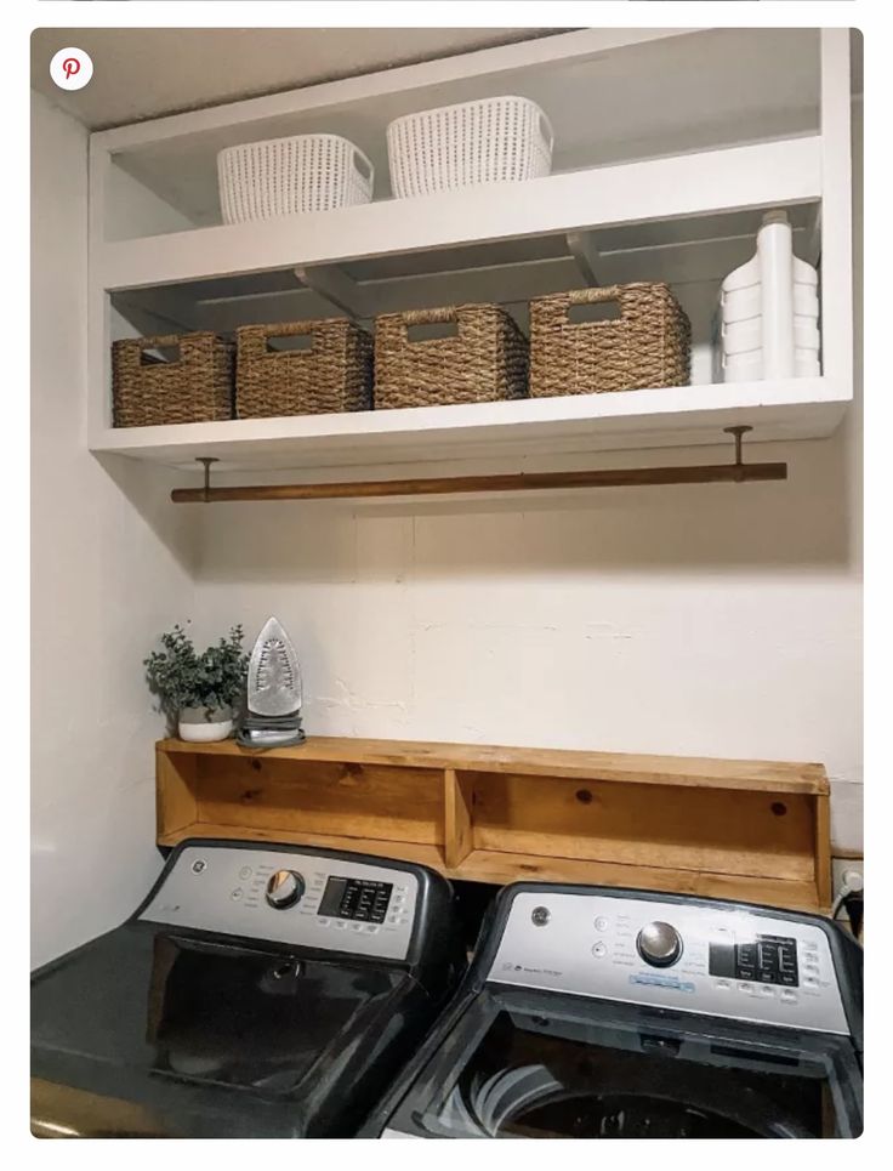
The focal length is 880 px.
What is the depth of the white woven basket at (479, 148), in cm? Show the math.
Opposite edges: (387, 157), (553, 132)
Real size ~ 24.6 cm
Size in the image = sqrt((553 - 387)**2 + (157 - 132)**2) = 168 px
Depth = focal length * real size / size in the image = 880 * 24.6 / 168 = 128.9 cm
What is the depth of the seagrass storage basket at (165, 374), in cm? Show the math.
Opposite edges: (111, 379), (234, 379)
Real size ~ 20.9 cm
Size in the image = 234 - 111 = 123 px
Depth = focal length * real size / size in the image = 880 * 20.9 / 123 = 149.5 cm
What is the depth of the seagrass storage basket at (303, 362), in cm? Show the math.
Opposite edges: (235, 368), (372, 368)
Real size ~ 22.2 cm
Size in the image = 372 - 235 = 137 px
Depth = focal length * real size / size in the image = 880 * 22.2 / 137 = 142.6 cm
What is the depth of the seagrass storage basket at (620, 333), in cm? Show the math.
Opposite edges: (529, 346), (691, 332)
Real size ~ 23.3 cm
Size in the image = sqrt((691 - 529)**2 + (346 - 332)**2) = 163 px
Depth = focal length * real size / size in the image = 880 * 23.3 / 163 = 125.8 cm
